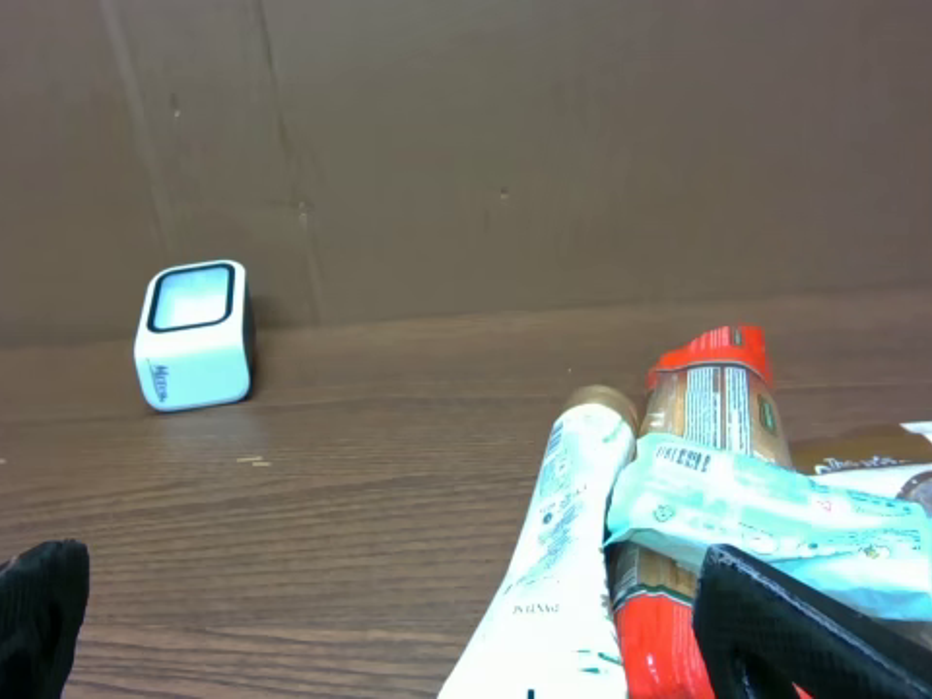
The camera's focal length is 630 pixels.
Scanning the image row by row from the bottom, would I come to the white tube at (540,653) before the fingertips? Yes
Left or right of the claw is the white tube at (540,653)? Right
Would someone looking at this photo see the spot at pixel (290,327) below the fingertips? No
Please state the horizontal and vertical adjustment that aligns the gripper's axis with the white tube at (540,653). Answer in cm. Right by 5.9 centimetres, down by 13.7 centimetres
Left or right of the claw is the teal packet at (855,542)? Right
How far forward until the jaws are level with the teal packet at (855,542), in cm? 11.5 centimetres
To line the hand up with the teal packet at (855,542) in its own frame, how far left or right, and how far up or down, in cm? Right by 17.8 centimetres, down by 9.6 centimetres
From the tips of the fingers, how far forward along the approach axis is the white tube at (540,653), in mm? 100 millimetres
